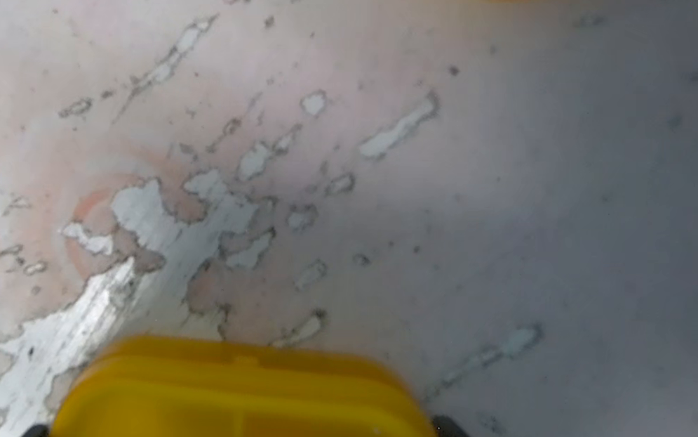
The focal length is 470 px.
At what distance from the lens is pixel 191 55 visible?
0.086m

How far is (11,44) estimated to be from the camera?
3.16 inches

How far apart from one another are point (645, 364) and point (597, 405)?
1.2 cm

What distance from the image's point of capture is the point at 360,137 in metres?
0.095

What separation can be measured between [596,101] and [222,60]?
0.069 meters

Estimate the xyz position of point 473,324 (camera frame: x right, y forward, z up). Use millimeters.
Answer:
(23, 106, -19)

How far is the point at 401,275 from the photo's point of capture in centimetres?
10.2

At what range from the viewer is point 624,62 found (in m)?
0.098

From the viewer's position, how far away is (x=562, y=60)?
0.318ft

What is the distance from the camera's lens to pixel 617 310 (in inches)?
4.27

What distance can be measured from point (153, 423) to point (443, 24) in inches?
3.29

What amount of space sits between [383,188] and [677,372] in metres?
0.064

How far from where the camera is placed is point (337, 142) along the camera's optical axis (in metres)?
0.094

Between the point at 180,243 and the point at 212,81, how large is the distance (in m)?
0.032

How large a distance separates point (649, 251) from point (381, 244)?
1.90 inches

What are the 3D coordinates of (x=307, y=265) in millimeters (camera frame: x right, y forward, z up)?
(-9, 99, -9)

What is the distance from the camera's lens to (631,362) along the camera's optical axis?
0.111 m

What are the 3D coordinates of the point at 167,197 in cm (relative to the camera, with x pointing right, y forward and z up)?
(-3.7, 9.2, 0.4)
